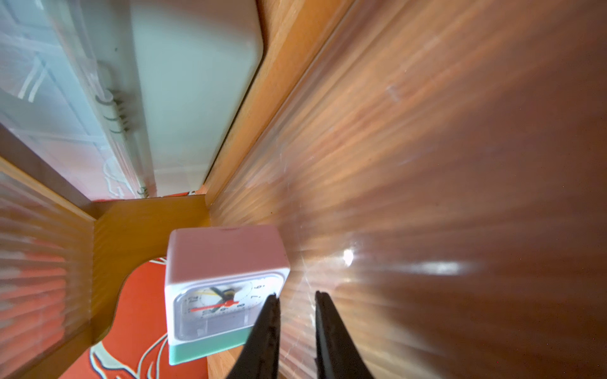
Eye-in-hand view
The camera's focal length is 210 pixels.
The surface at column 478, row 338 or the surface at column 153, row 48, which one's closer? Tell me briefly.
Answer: The surface at column 478, row 338, I think.
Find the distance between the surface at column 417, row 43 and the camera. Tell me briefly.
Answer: 7.0 cm or so.
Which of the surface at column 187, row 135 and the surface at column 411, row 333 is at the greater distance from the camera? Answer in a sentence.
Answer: The surface at column 187, row 135 is more distant.
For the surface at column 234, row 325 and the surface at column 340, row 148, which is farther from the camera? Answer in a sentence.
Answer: I think the surface at column 234, row 325.
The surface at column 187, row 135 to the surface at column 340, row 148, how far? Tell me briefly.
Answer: Roughly 19.4 cm.
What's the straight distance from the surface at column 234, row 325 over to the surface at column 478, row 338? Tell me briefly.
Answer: About 14.1 cm apart.
